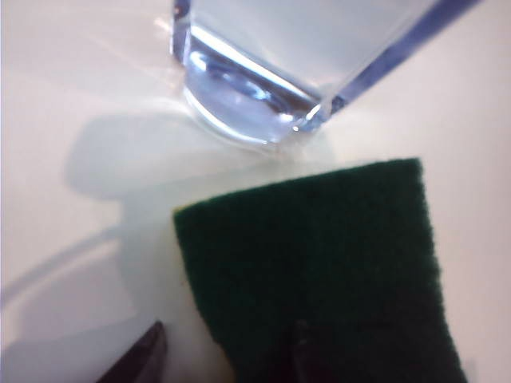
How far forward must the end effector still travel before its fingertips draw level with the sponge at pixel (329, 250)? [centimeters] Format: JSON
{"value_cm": 2.0}
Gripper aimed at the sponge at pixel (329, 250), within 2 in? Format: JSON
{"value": true}
